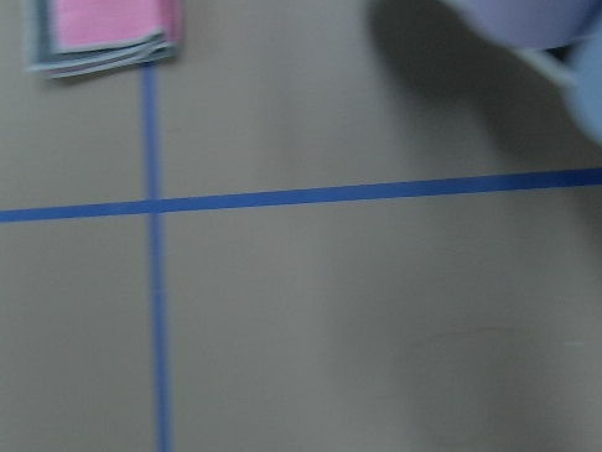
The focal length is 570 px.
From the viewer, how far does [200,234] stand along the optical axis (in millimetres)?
430

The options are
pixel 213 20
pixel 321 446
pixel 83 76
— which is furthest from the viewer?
pixel 83 76

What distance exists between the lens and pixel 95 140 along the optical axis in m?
0.458

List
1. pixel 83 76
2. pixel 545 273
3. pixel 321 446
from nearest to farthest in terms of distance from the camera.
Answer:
pixel 545 273, pixel 321 446, pixel 83 76

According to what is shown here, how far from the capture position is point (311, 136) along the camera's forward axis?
16.11 inches

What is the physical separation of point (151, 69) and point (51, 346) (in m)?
0.241

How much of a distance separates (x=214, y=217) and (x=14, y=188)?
18.9cm

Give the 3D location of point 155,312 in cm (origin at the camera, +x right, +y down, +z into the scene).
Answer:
(-11.3, 6.7, 43.8)

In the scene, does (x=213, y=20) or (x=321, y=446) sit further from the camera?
(x=213, y=20)

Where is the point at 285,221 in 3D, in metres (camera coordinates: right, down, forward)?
(-0.011, -0.004, 0.412)

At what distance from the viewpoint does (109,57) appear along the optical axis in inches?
17.75

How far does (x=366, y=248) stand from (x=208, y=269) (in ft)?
0.392

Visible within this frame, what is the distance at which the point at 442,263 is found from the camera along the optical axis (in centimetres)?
37.9

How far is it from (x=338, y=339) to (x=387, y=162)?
0.126m

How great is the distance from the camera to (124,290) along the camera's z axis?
1.464 feet

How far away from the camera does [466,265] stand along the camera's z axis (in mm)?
375

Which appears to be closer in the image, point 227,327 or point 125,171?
point 227,327

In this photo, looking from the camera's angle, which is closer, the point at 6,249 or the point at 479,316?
the point at 479,316

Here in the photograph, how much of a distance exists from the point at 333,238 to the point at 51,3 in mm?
306

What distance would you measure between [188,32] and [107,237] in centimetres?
17.4

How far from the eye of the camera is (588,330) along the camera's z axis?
1.160 feet

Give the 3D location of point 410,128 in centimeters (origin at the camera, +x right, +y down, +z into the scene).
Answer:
(7.3, -6.6, 38.9)

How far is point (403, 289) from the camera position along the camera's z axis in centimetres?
38.6
